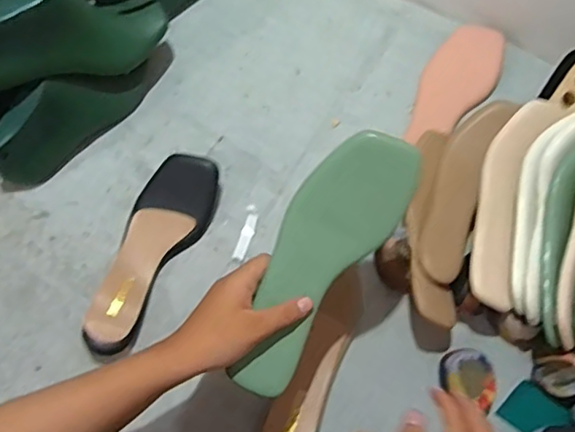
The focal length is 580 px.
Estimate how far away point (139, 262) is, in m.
0.613
